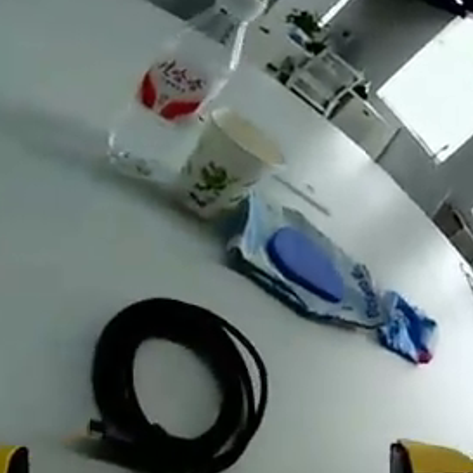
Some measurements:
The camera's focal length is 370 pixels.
The paper cup is approximately two inches in width.
The z-distance from the camera to the plastic bottle is ten inches.
Along the camera's viewing axis, the paper cup is ten inches out.
